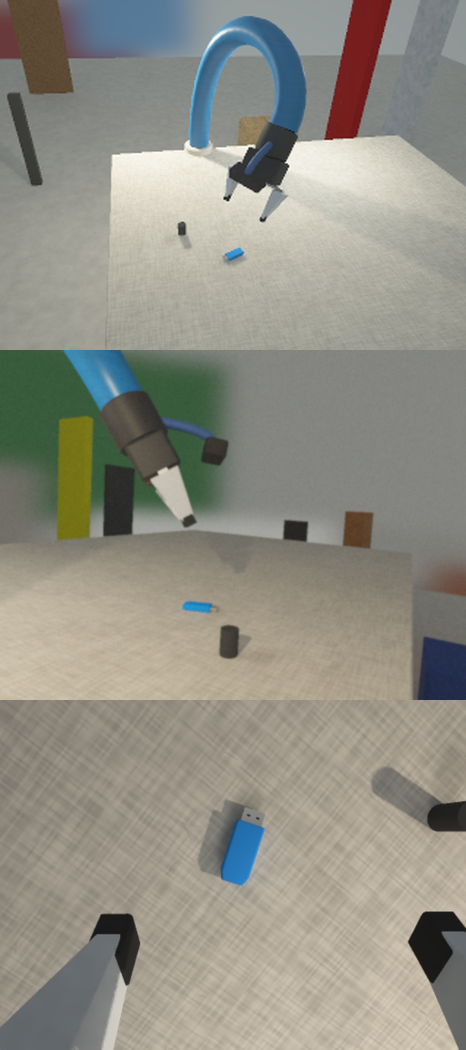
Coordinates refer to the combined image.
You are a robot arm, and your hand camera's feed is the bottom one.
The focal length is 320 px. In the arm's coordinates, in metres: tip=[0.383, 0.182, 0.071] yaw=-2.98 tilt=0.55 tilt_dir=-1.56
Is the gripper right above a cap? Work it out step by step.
Cap: pixel (448, 818)
Spot straight below the gripper: (237, 878)
Offset right in the picture ~ 0.134 m
Offset up in the picture ~ 0.037 m
Picture right, in the arm's axes = (cos(yaw), sin(yaw)) = (cos(-2.98), sin(-2.98)) = (-0.987, -0.161)
Picture up, in the arm's axes = (-sin(yaw), cos(yaw)) = (0.161, -0.987)
Move = offset right * picture right + offset up * picture up = 0.134 * (-0.987, -0.161) + 0.037 * (0.161, -0.987) = (-0.126, -0.058) m
Goal = tip + move = (0.383, 0.182) + (-0.126, -0.058) = (0.257, 0.124) m
Length of the move = sqrt((-0.126)**2 + (-0.058)**2) = 0.139 m
Lined up (within 0.02 m)? 0.139 >= 0.02, so no
